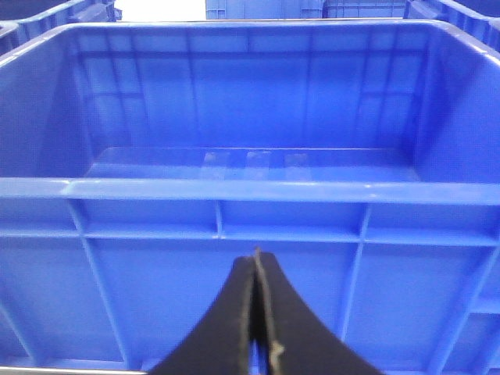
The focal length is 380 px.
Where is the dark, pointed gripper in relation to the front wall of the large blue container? In front of it
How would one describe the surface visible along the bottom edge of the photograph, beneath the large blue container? Only a narrow strip of a pale surface is visible beneath the container.
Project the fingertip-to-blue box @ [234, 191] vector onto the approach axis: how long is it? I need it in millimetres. 59
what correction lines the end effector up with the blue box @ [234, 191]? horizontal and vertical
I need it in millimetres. 9 to the left / 6 up
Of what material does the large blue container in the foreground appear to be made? Rigid plastic
